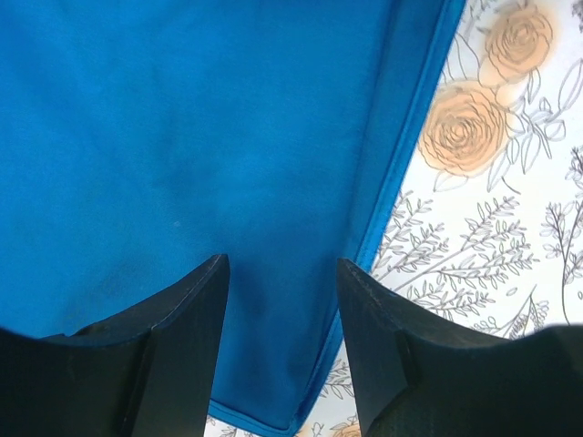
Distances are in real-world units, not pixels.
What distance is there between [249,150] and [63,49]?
9.0cm

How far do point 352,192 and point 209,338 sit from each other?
0.088 m

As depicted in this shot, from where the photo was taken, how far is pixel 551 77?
151 mm

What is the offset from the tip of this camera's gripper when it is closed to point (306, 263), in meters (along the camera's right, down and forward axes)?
(0.012, 0.002, 0.021)

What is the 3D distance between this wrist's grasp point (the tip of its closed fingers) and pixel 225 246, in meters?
0.034

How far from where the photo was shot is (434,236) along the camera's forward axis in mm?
169

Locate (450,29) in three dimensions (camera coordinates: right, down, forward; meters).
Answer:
(0.068, -0.078, 0.144)

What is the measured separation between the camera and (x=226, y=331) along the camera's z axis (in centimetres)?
17.6

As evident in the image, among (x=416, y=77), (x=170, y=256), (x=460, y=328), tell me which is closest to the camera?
(x=460, y=328)

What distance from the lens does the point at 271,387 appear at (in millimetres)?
178

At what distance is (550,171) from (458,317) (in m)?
0.080

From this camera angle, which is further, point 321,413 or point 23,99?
point 321,413

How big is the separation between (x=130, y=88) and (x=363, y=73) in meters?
0.100

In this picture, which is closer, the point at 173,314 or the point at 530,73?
the point at 173,314

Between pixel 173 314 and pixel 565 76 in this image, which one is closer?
pixel 173 314

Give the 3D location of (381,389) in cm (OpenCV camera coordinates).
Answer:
(2.2, 3.8, 8.0)

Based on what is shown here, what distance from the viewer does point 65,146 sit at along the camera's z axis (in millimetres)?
161

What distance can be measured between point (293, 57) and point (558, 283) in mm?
165

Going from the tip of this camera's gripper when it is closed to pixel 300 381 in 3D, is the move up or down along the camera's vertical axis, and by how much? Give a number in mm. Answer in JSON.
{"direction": "down", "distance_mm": 62}

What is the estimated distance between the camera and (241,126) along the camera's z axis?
156 millimetres

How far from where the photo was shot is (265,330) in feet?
0.579

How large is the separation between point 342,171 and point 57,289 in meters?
0.151

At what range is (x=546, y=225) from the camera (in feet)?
0.545

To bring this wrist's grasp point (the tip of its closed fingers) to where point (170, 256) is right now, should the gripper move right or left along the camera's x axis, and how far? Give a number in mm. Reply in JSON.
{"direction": "left", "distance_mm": 53}

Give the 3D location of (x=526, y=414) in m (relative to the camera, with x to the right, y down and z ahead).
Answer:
(0.026, 0.021, 0.038)

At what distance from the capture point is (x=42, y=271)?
0.175 metres

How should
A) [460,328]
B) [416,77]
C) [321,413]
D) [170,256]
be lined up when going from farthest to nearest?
[321,413]
[170,256]
[416,77]
[460,328]
